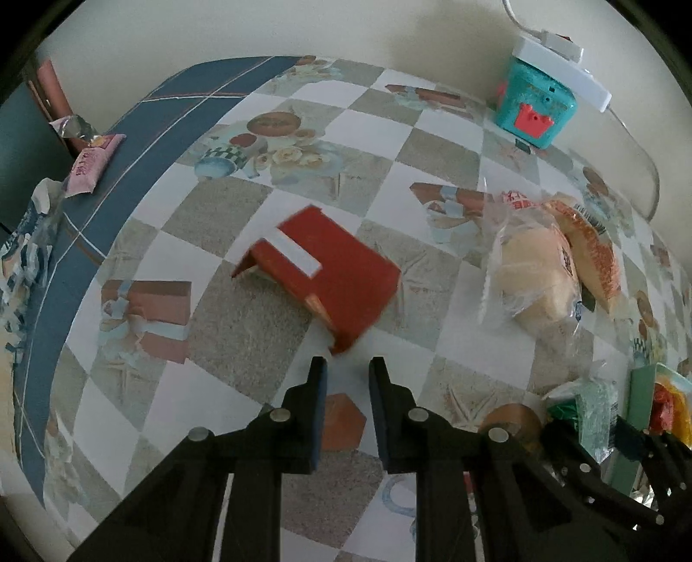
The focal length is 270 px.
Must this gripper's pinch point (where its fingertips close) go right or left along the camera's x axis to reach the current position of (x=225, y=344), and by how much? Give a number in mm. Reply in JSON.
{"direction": "left", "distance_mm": 64}

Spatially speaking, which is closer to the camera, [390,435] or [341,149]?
[390,435]

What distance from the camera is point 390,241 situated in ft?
0.507

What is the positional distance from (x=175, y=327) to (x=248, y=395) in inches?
2.39

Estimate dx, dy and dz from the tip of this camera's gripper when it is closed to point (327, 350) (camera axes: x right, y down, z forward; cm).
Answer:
(-0.9, -0.8, 0.1)

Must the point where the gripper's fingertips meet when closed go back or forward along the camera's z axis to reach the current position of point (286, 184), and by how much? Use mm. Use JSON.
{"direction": "forward", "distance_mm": 38}

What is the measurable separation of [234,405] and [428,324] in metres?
0.111

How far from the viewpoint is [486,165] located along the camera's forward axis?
18.7 centimetres

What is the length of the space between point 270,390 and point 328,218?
91 mm

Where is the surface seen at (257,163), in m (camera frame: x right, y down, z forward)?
(-0.067, -0.103, 0.177)

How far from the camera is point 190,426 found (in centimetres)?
11.4

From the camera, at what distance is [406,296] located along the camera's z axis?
14.3 centimetres

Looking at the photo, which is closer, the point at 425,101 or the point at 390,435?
the point at 390,435

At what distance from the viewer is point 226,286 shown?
0.142 meters

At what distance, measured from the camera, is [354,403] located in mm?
123

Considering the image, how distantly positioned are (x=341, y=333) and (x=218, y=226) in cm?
11.1

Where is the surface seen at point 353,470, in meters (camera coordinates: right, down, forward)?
(0.004, 0.086, 0.111)

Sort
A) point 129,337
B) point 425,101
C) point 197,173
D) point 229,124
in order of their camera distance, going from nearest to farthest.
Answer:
point 129,337 < point 197,173 < point 229,124 < point 425,101

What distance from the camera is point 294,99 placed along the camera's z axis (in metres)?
0.213

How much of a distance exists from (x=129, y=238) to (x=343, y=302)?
0.180 metres

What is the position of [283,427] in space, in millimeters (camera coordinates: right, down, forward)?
(-17, 37, 68)

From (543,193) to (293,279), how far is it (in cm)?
23.4

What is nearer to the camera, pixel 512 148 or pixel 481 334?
pixel 481 334

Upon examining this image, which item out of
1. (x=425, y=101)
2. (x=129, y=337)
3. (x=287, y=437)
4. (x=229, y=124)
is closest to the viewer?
(x=287, y=437)

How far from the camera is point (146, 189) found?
0.171m

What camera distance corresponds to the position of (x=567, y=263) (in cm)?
10.1

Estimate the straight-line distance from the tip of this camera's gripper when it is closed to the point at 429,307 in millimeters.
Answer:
56
